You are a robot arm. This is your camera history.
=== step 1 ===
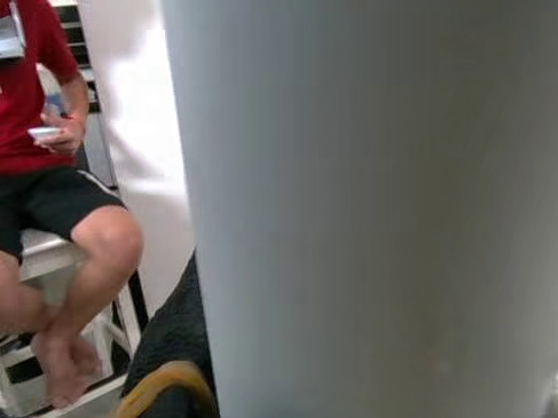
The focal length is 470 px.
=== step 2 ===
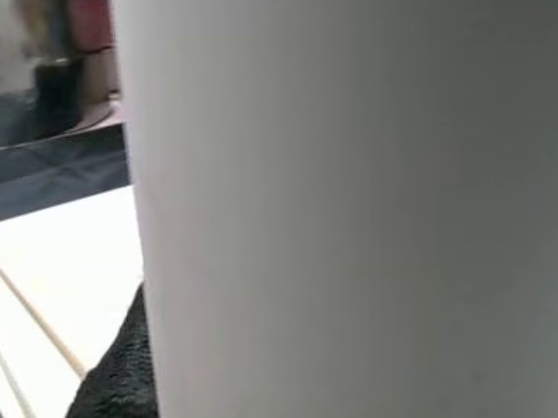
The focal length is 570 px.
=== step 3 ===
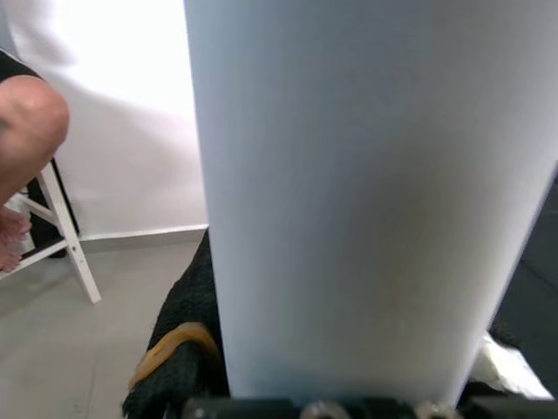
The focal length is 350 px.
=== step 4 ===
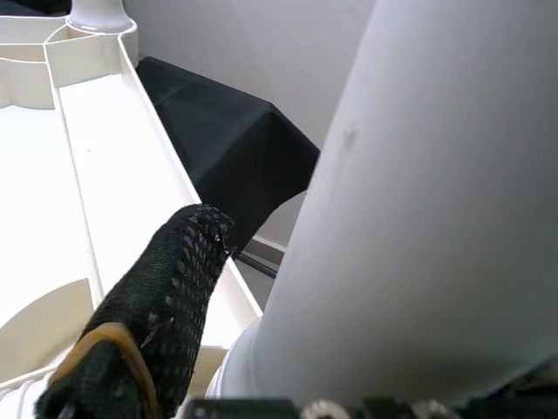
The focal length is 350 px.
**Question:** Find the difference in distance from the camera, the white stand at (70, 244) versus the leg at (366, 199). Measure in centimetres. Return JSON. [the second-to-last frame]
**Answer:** {"result_cm": 95.5}

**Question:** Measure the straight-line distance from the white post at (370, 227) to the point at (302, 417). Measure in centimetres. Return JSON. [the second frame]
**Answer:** {"result_cm": 2.3}

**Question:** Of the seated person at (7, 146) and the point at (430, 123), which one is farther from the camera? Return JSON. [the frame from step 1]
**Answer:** {"result": "seated person at (7, 146)"}

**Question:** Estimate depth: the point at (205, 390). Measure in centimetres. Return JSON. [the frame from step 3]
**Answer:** {"result_cm": 6.9}

